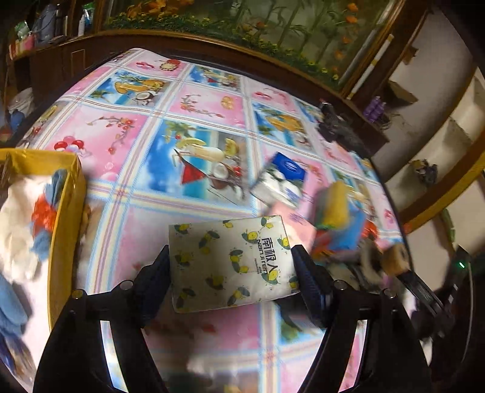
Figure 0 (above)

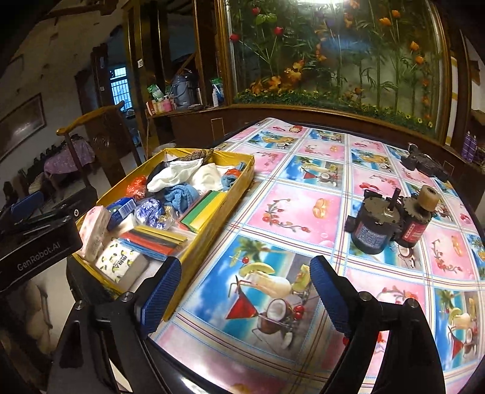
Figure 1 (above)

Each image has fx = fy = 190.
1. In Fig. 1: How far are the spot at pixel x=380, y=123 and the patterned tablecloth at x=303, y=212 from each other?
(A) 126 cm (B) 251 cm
(A) 126 cm
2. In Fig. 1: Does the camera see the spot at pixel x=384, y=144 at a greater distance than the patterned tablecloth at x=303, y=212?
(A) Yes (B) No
(A) Yes
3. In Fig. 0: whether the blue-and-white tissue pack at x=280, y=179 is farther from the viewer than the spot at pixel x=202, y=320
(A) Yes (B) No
(A) Yes
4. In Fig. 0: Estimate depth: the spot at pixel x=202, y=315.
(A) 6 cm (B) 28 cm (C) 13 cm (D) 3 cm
(C) 13 cm
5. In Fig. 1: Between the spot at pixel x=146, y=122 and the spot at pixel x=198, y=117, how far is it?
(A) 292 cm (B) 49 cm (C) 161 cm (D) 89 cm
(D) 89 cm
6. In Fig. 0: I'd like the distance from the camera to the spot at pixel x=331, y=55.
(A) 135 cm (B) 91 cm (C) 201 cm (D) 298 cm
(B) 91 cm
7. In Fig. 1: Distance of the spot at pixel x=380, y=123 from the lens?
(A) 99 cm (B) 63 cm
(A) 99 cm
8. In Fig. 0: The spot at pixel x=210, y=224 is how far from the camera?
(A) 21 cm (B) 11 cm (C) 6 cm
(B) 11 cm
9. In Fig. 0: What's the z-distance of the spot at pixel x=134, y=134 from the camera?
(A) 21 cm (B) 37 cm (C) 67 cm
(A) 21 cm
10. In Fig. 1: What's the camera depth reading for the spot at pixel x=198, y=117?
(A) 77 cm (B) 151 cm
(B) 151 cm
